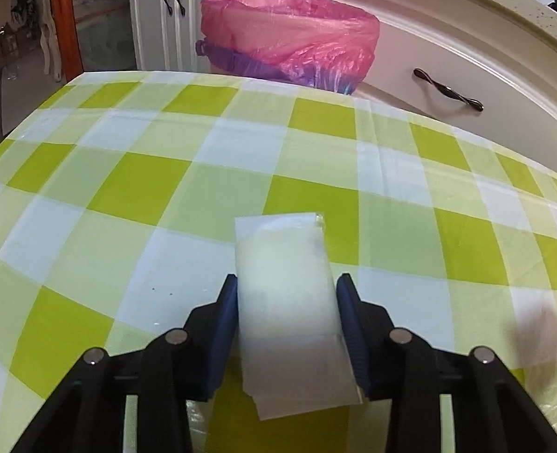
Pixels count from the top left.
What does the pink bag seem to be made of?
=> Thin translucent plastic
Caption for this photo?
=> Gripper reaching for a white packet
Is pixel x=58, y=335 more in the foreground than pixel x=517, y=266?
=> yes
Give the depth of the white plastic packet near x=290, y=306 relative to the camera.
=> 11.1 cm
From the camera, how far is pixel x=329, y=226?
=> 16.2 cm
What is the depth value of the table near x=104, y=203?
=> 15.9 cm
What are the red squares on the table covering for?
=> The squares on the table covering are green, not red.
